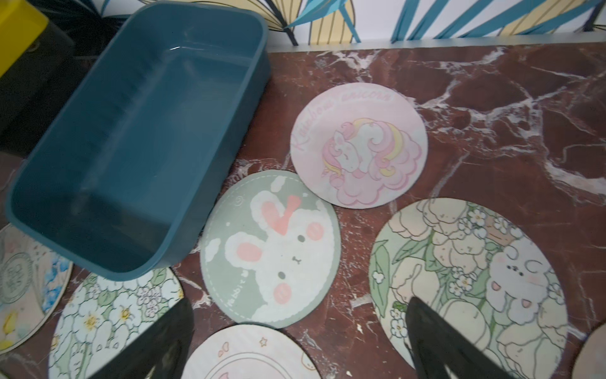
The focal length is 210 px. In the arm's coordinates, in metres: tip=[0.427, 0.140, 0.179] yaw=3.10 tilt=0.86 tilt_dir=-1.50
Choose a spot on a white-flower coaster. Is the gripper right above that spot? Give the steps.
White-flower coaster: at (451, 255)
Spot straight below the gripper: (316, 291)
Error right in the image ≈ 0.150 m
Error up in the image ≈ 0.035 m
Image right, in the arm's axes = (cos(yaw), sin(yaw)) = (cos(3.10), sin(3.10)) = (-0.999, 0.042)
Image up, in the arm's axes = (-sin(yaw), cos(yaw)) = (-0.042, -0.999)
Move = error right · image right + error up · image up = 0.150 · (-0.999, 0.042) + 0.035 · (-0.042, -0.999) = (-0.151, -0.029) m
Target = tip + move = (0.427, 0.140) + (-0.151, -0.029) = (0.276, 0.111) m
Distance to move = √((-0.151)² + (-0.029)²) = 0.154 m
Lined up (within 0.02 m)? 0.154 ≥ 0.02, so no
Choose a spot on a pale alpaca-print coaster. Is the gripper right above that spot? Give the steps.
Pale alpaca-print coaster: at (358, 136)
Spot straight below the gripper: (316, 291)
Error right in the image ≈ 0.063 m
Error up in the image ≈ 0.184 m
Image right, in the arm's axes = (cos(yaw), sin(yaw)) = (cos(3.10), sin(3.10)) = (-0.999, 0.042)
Image up, in the arm's axes = (-sin(yaw), cos(yaw)) = (-0.042, -0.999)
Move = error right · image right + error up · image up = 0.063 · (-0.999, 0.042) + 0.184 · (-0.042, -0.999) = (-0.071, -0.181) m
Target = tip + move = (0.427, 0.140) + (-0.071, -0.181) = (0.356, -0.041) m
Distance to move = √((-0.071)² + (-0.181)²) = 0.194 m
Lined up (within 0.02 m)? 0.194 ≥ 0.02, so no
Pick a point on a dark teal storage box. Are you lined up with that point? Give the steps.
Dark teal storage box: at (116, 187)
Spot straight below the gripper: (316, 291)
Error right in the image ≈ -0.297 m
Error up in the image ≈ 0.127 m
Image right, in the arm's axes = (cos(yaw), sin(yaw)) = (cos(3.10), sin(3.10)) = (-0.999, 0.042)
Image up, in the arm's axes = (-sin(yaw), cos(yaw)) = (-0.042, -0.999)
Move = error right · image right + error up · image up = -0.297 · (-0.999, 0.042) + 0.127 · (-0.042, -0.999) = (0.291, -0.139) m
Target = tip + move = (0.427, 0.140) + (0.291, -0.139) = (0.718, 0.001) m
Distance to move = √(0.291² + (-0.139)²) = 0.322 m
Lined up (within 0.02 m)? 0.322 ≥ 0.02, so no
